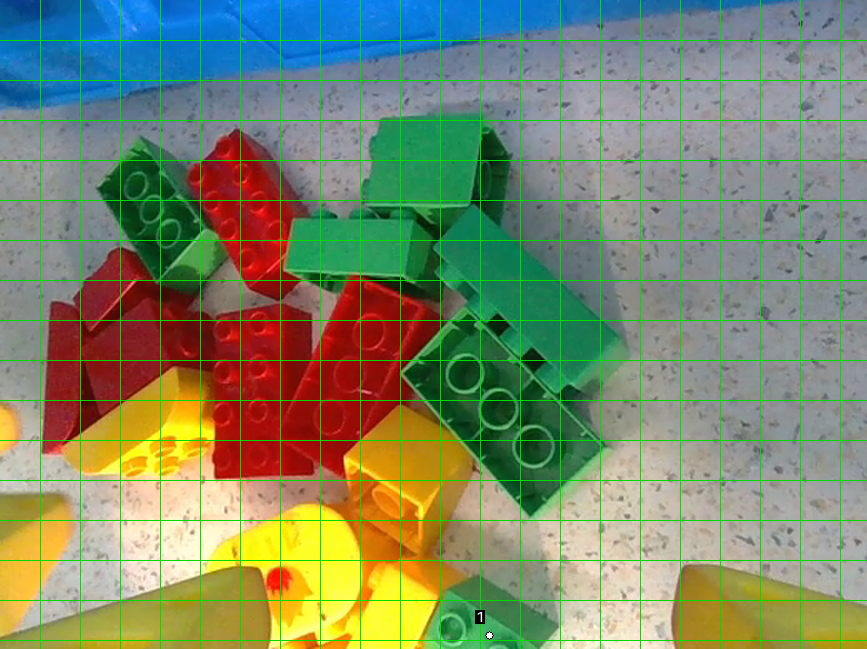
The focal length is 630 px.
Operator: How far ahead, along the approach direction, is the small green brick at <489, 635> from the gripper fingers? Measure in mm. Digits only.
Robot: 56
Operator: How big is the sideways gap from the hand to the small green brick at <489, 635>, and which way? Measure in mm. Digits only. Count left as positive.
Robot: -6
